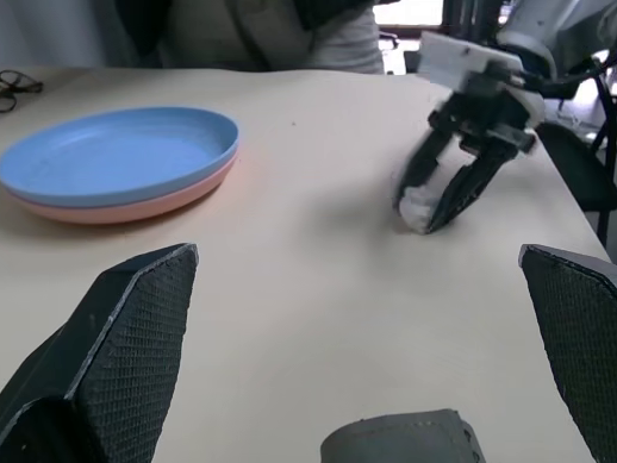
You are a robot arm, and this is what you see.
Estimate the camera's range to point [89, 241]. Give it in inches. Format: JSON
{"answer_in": 12.9}
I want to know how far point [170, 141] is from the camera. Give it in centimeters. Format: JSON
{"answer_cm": 44.3}
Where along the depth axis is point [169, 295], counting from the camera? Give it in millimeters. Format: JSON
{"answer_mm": 87}
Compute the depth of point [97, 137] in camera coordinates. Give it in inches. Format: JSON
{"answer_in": 18.1}
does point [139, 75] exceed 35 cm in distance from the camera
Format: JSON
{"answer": true}
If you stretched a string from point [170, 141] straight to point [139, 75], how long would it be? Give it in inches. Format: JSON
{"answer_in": 15.8}
